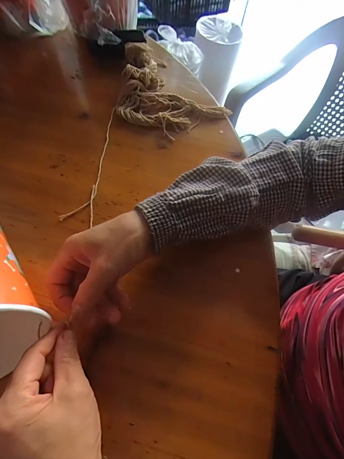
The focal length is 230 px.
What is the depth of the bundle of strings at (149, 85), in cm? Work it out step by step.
Endpoints: (126, 44), (221, 118)
Actual size ≈ 20.3 cm
Apparent size = sqrt((221 - 126)^2 + (118 - 44)^2) = 120 px
Depth = focal length * actual size / apparent size = 230 * 20.3 / 120 = 38.9 cm
